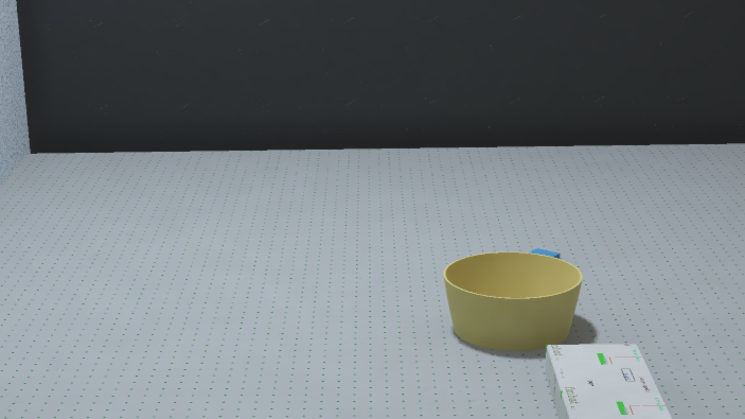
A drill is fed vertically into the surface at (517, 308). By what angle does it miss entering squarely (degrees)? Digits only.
81

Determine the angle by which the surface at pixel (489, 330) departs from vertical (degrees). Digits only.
12

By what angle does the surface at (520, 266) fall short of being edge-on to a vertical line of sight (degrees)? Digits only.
9

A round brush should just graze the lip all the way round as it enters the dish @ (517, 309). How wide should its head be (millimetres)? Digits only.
108

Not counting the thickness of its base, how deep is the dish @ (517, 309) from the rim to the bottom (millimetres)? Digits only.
39

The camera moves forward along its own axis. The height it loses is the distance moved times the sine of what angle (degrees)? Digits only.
17

